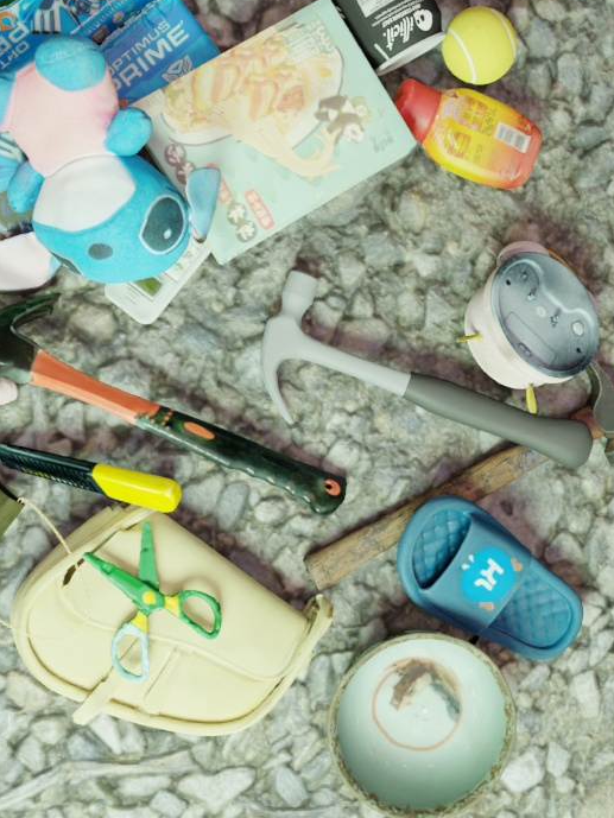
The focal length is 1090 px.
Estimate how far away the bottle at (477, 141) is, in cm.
96.6
